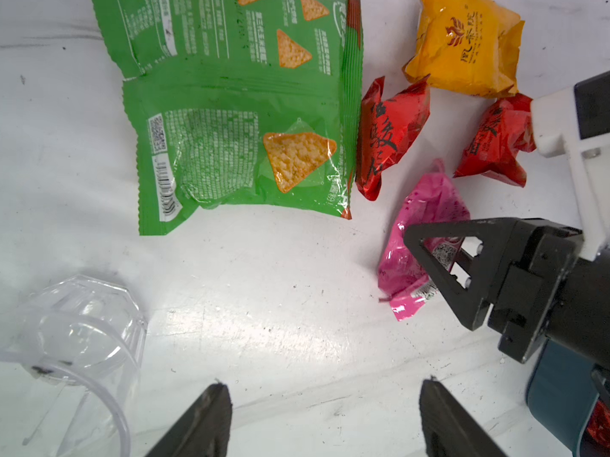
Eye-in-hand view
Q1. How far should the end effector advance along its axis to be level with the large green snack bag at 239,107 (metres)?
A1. 0.086

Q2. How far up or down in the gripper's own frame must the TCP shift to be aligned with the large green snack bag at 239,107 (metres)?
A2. up 0.075

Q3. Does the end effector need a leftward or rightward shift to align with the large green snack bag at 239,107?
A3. left

